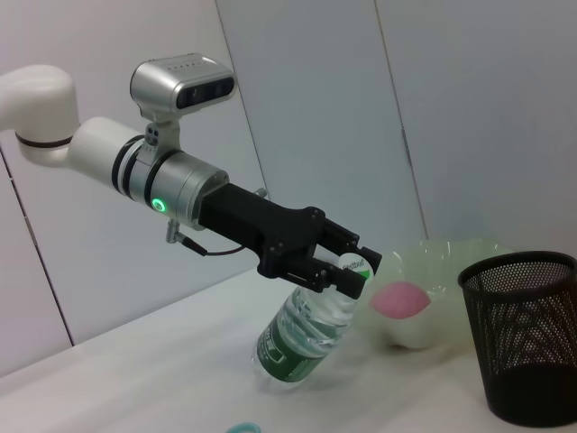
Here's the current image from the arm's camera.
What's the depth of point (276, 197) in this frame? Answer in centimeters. 101.5 cm
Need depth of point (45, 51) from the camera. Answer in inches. 32.5 in
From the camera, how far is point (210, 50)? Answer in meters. 0.969 m
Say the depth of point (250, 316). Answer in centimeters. 77.3 cm
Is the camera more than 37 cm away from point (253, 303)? yes
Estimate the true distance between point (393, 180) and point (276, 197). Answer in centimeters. 32.8 cm
